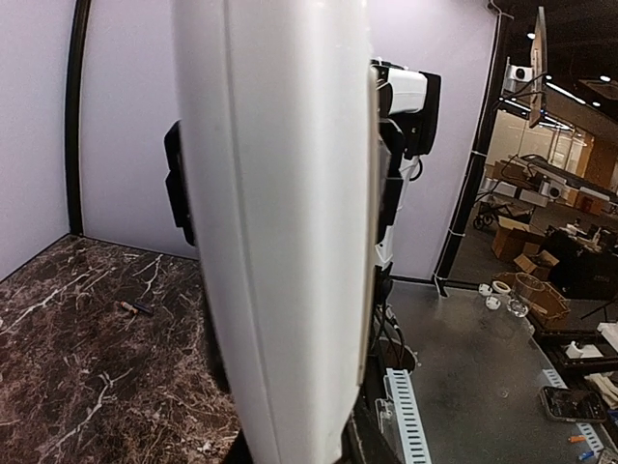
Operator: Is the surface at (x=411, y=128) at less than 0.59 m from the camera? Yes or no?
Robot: yes
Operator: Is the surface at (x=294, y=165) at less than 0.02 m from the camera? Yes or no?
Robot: no
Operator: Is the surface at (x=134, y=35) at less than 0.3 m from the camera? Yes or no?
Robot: no
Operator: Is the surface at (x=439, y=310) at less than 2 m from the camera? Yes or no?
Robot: yes
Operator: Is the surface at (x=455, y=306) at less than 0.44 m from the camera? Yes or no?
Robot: no
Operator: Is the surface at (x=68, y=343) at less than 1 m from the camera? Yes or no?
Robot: yes
